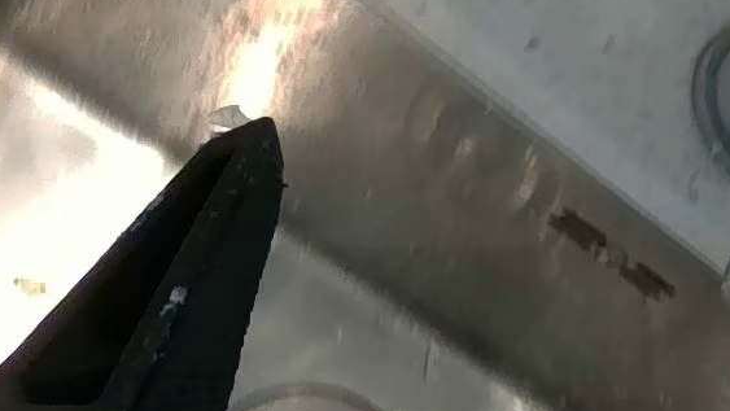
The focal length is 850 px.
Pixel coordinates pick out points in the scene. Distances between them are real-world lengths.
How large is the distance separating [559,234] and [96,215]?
0.707 feet

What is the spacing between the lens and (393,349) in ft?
1.41

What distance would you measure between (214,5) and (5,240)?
172 mm

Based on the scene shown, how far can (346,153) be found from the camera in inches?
12.16

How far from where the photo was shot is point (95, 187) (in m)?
0.40

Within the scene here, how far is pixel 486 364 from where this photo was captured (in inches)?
17.35

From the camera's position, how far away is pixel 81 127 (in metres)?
0.40

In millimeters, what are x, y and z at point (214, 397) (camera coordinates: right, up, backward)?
(-16, -22, -101)

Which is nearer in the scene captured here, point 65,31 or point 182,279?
point 182,279

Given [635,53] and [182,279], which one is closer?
[182,279]

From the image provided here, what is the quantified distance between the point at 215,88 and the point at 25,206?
120mm

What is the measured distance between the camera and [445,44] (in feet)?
0.75

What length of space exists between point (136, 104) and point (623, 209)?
0.21 meters

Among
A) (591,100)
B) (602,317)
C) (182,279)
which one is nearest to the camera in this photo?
(182,279)

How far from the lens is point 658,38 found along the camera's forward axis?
0.803 feet

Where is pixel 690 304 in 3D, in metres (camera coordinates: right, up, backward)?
(0.110, -0.034, -0.274)

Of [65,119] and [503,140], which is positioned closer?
[503,140]

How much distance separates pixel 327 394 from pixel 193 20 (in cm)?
20.3

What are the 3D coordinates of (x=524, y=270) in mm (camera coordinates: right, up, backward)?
(60, -25, -315)

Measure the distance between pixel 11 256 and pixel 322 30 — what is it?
0.664 ft

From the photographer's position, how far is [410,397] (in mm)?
429

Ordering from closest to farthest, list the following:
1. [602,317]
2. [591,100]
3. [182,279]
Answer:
[182,279] < [591,100] < [602,317]

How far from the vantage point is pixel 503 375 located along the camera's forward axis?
440 millimetres
